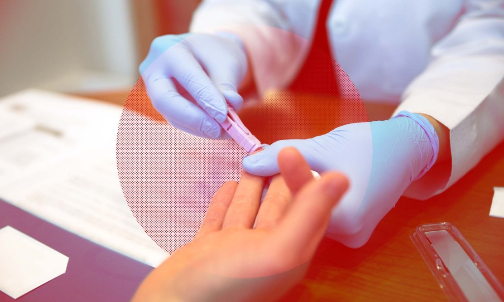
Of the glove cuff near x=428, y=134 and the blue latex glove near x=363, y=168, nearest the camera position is the blue latex glove.
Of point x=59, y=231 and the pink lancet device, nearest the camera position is the pink lancet device.
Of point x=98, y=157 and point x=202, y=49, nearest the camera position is point x=202, y=49.
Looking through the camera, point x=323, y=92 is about 0.40 m away.
